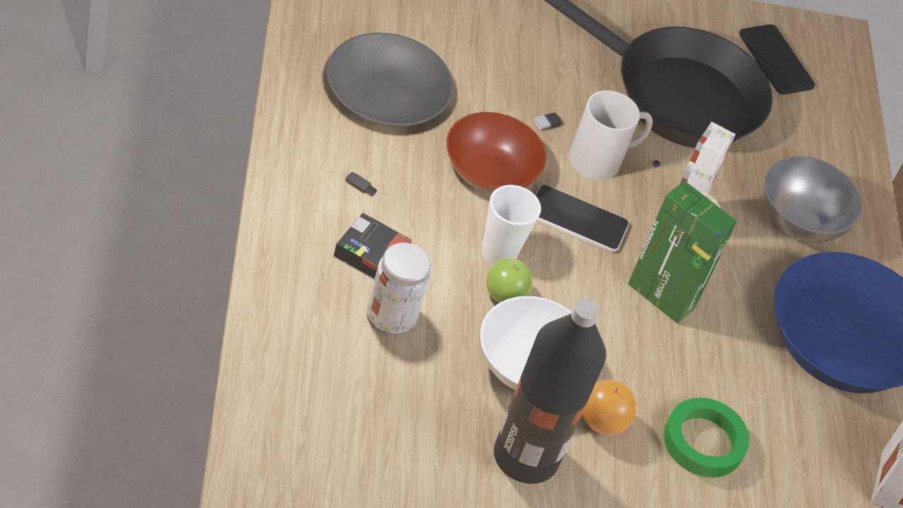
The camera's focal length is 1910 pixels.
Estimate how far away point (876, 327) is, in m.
2.721
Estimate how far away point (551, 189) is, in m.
2.760
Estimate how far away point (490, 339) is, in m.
2.544
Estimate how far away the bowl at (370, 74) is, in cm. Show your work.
Physical span ≈ 18.7 cm
Edge pixels: (327, 64), (451, 95)
Apparent span = sqrt((451 - 327)^2 + (95 - 64)^2) = 128 px
Depth = focal length * physical span / apparent span = 1910 * 18.7 / 128 = 279.0 cm
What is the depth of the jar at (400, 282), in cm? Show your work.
Physical span ≈ 12.5 cm
Edge pixels: (386, 331), (412, 244)
Apparent span = sqrt((412 - 386)^2 + (331 - 244)^2) = 91 px
Depth = focal length * physical span / apparent span = 1910 * 12.5 / 91 = 262.4 cm
